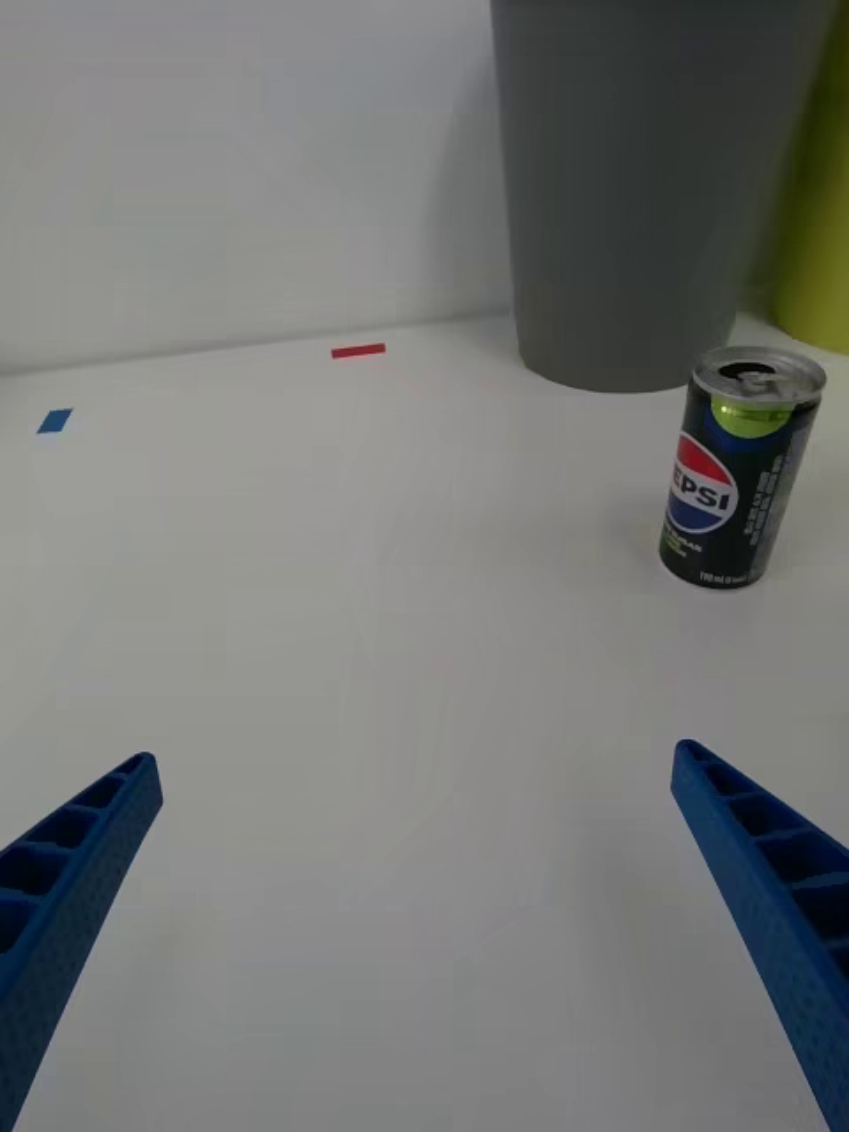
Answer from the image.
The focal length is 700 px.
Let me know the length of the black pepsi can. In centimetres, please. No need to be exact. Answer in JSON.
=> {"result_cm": 11}
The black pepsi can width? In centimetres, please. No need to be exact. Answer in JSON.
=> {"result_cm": 5}
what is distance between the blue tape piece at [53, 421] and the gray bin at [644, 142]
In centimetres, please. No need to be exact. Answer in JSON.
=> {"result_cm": 45}
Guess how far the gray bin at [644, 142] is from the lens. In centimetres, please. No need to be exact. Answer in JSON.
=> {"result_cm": 39}
